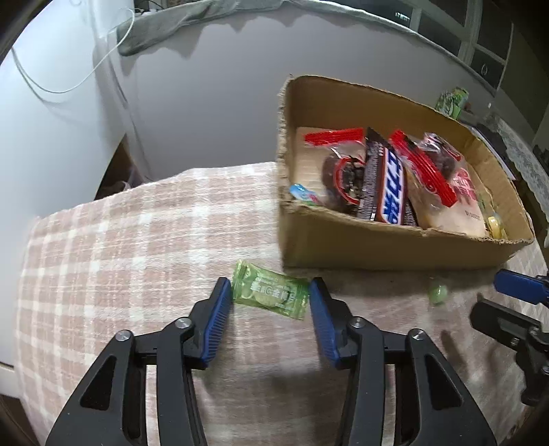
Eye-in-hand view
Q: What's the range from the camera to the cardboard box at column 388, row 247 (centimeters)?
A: 8.8 cm
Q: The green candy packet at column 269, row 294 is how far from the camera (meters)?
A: 0.123 m
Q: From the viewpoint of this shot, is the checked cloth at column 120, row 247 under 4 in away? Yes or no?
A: no
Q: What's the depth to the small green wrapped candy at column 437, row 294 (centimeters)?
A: 11.7 cm
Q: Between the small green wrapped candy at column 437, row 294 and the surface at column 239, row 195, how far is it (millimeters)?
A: 175 mm
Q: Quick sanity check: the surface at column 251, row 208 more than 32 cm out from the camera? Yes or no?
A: no
